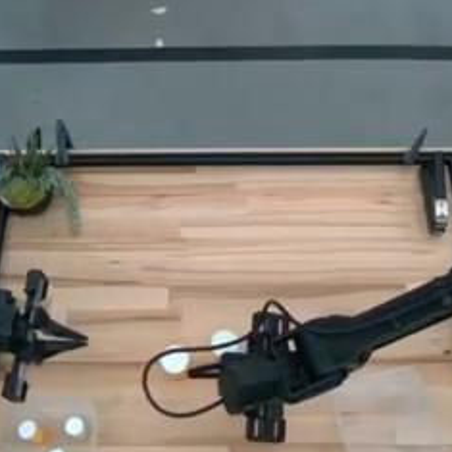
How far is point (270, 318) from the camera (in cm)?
88.1
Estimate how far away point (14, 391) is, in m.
0.801
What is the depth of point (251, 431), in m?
0.837
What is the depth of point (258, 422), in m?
0.838
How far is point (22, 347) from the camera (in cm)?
83.3
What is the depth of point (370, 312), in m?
0.699
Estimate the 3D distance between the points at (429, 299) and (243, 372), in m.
0.228
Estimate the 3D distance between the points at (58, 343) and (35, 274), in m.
0.103
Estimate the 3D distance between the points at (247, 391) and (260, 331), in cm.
15.6
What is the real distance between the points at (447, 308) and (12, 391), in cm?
55.0
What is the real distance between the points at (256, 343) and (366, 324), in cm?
22.1
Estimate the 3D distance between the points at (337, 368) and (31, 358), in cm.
40.9
